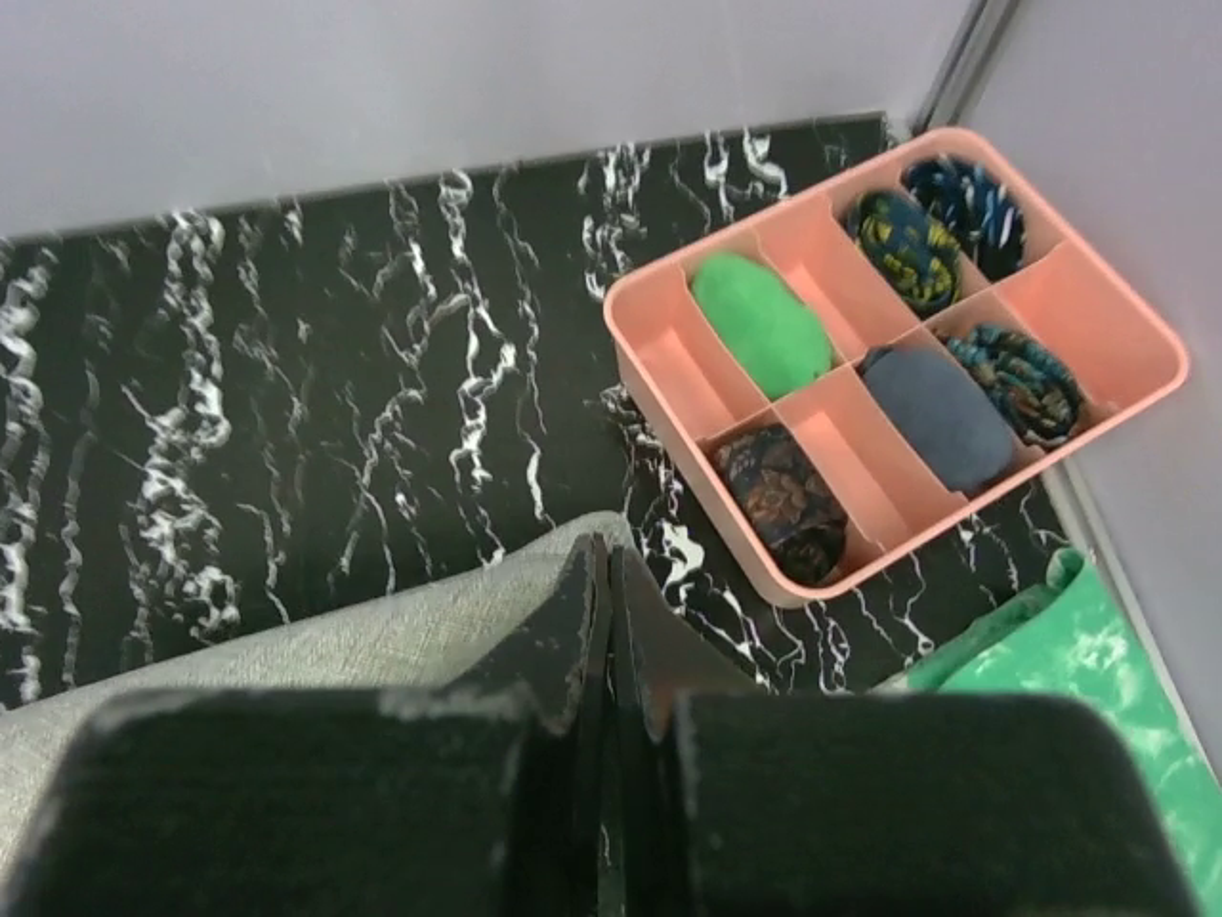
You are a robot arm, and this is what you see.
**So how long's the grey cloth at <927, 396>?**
About 3.9 in.

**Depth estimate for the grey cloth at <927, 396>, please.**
About 17.8 in.

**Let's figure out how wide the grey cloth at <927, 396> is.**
About 2.1 in.

